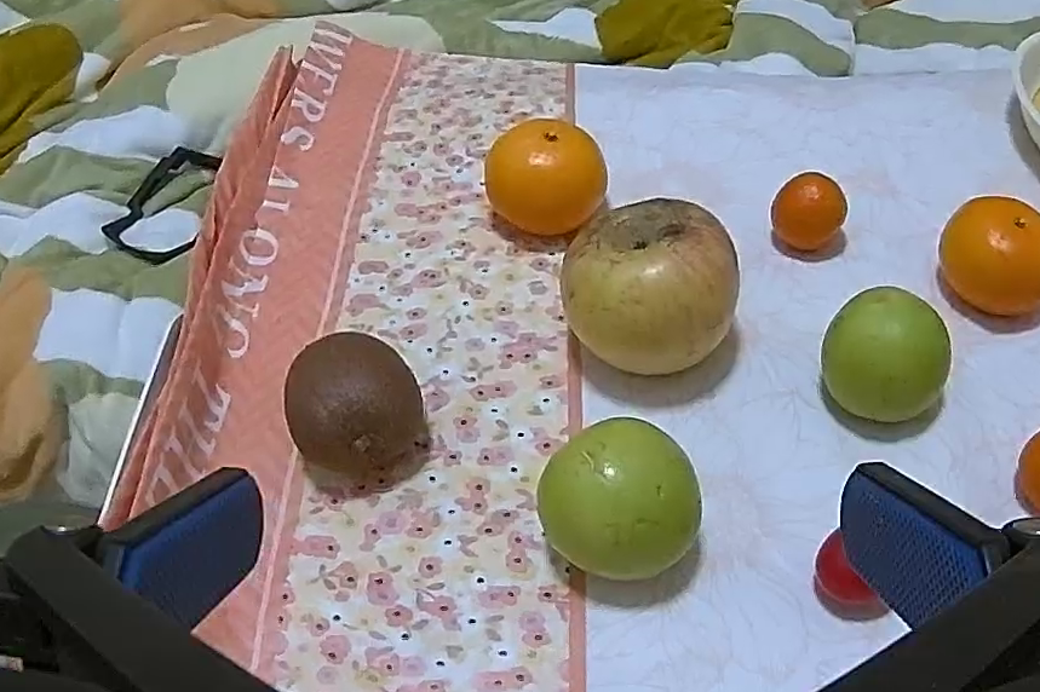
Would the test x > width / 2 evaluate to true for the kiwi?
no

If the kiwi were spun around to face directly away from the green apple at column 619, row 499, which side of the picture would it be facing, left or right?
left

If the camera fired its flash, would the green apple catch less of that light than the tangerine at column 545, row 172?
no

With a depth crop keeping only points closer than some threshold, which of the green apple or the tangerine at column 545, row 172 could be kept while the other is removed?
the green apple

